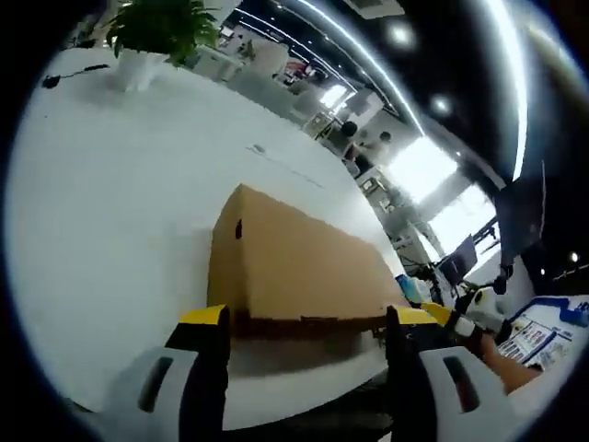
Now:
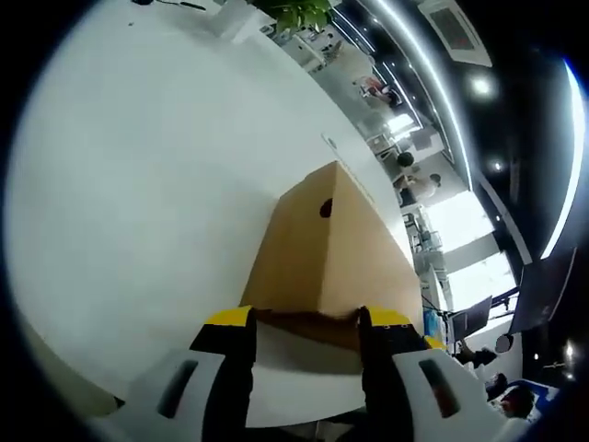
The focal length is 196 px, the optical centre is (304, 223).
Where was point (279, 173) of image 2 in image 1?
[209, 204]
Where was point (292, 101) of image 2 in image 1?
[209, 124]
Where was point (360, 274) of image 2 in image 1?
[282, 280]
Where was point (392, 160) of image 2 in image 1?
[336, 134]
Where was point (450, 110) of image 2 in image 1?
[378, 67]
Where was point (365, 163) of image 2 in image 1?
[303, 152]
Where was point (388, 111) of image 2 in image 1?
[317, 89]
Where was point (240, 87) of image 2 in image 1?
[155, 134]
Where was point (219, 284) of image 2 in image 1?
hidden
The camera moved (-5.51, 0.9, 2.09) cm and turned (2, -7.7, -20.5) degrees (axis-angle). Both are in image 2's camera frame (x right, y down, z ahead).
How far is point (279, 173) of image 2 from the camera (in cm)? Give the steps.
Same point in image 1: (209, 204)
Lens distortion: too large to triangulate
Depth by eye ≈ 27.5 cm
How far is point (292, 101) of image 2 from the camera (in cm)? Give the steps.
Same point in image 1: (209, 124)
Lens distortion: too large to triangulate
Depth by eye ≈ 43.5 cm
